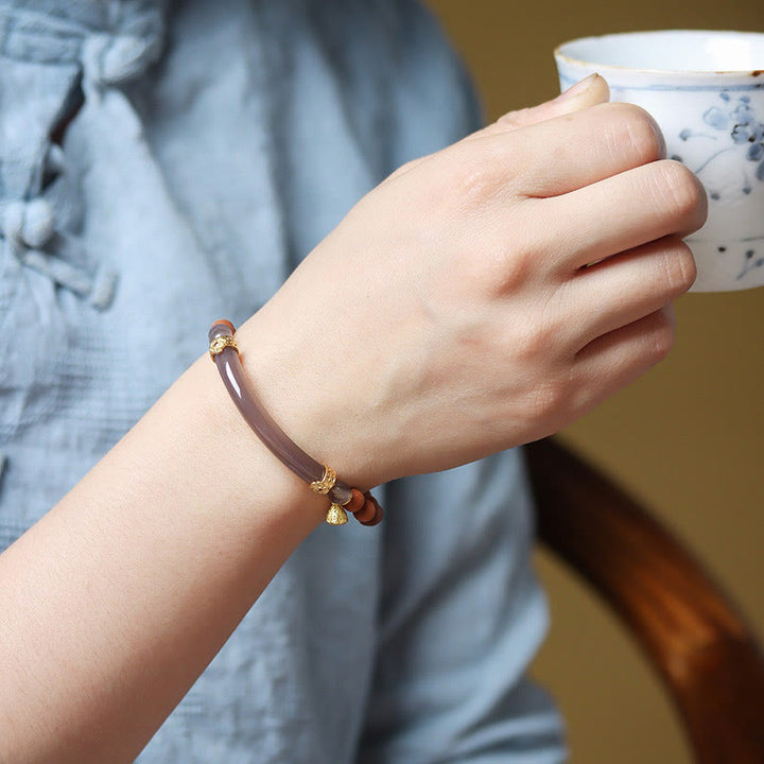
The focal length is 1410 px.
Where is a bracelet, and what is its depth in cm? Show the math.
Location: (281, 440)
Endpoints: (209, 330), (362, 523)
Size in pixels = √((362 - 209)² + (523 - 330)²) = 246 px
True size ≈ 6.0 cm
Distance = focal length · true size / size in pixels = 1410 · 6.0 / 246 = 34.4 cm
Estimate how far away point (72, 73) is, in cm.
41.3
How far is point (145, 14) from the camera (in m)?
0.424
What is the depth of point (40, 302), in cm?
39.2
